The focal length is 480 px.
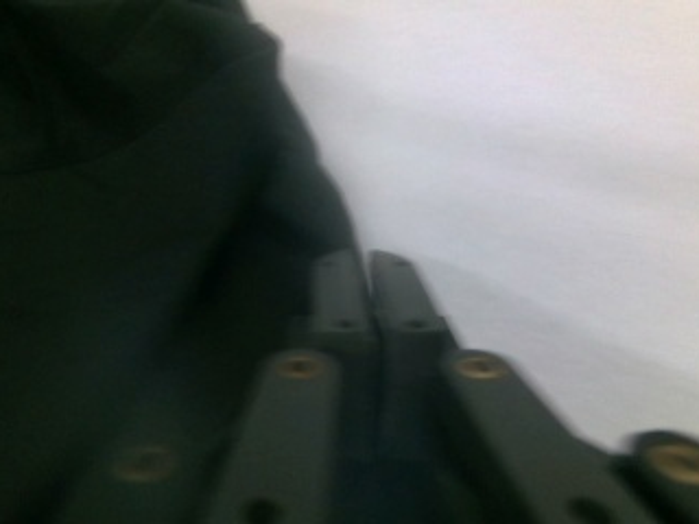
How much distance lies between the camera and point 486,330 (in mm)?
137

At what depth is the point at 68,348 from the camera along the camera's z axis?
5.24 inches

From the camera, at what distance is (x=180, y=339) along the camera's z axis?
0.136 m

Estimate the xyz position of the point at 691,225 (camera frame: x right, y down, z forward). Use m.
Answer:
(0.094, -0.010, 0.136)

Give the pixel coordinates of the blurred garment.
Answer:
(53, 219)

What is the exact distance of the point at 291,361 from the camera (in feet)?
0.233

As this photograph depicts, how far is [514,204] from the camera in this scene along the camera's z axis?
0.148 meters

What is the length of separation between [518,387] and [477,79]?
12.7 cm

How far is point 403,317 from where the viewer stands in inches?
3.17

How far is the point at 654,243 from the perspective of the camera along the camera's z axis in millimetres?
136

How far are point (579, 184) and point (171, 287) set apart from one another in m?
0.127

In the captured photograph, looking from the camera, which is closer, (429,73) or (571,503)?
(571,503)

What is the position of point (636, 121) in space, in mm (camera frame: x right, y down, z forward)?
(87, -43, 150)

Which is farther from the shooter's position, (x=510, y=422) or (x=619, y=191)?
(x=619, y=191)

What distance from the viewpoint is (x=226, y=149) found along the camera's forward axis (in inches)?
6.19

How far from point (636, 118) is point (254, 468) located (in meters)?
0.154

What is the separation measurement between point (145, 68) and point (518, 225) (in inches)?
5.63
